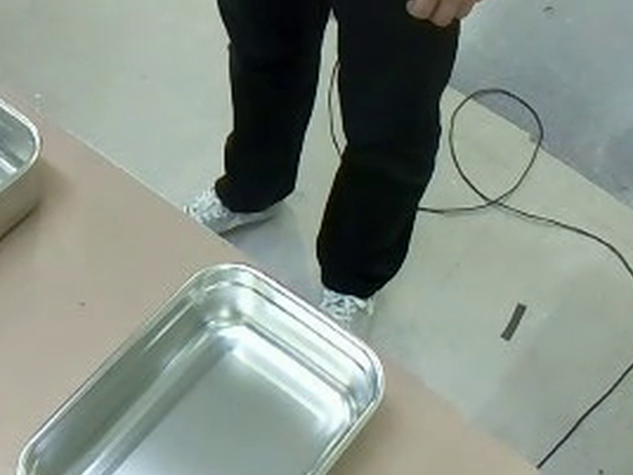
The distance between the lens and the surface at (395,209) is 1325 mm.
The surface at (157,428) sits 479 mm from the camera.
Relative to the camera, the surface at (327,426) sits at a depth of 489 mm.
